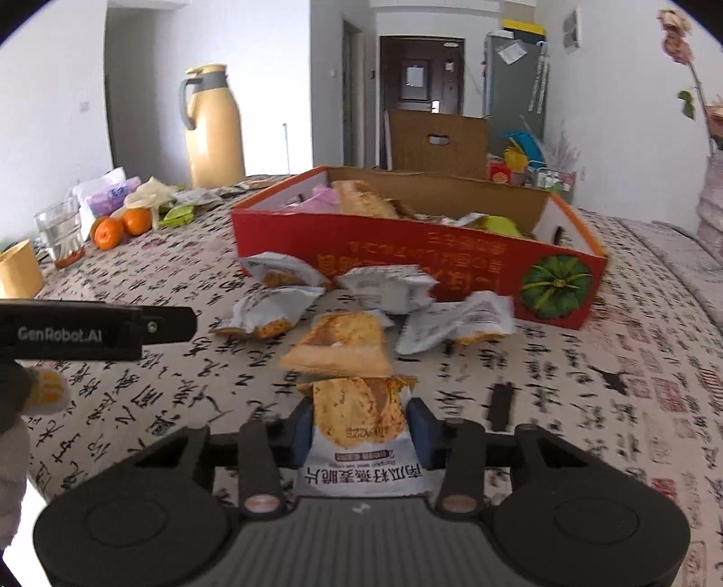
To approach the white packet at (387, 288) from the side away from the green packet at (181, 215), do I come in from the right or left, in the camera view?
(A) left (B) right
B
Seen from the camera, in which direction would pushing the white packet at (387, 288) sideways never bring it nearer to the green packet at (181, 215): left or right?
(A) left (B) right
B
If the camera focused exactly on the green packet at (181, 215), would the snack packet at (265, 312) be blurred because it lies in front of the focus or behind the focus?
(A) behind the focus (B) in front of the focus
B
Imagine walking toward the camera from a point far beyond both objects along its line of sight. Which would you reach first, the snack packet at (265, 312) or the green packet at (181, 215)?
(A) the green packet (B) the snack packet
A
